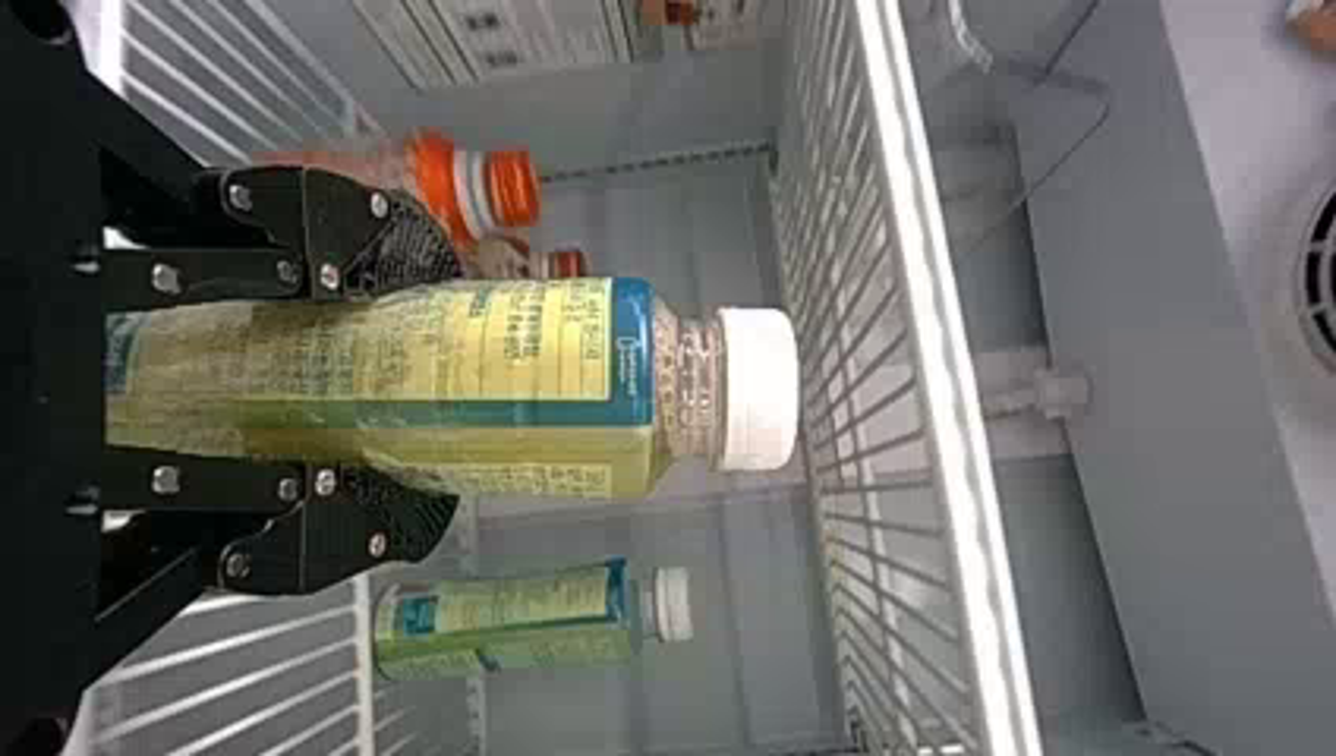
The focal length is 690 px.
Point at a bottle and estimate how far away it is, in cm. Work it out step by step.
Position in the image: (571, 618)
Endpoints: (378, 631), (688, 604)
Span in pixels = sqrt((688 - 378)^2 + (631 - 604)^2) = 311 px
Actual span: about 17.1 cm
Distance = focal length * actual span / span in pixels = 690 * 17.1 / 311 = 37.9 cm
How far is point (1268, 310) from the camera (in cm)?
33.3
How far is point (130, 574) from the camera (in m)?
0.11
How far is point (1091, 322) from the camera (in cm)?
46.9
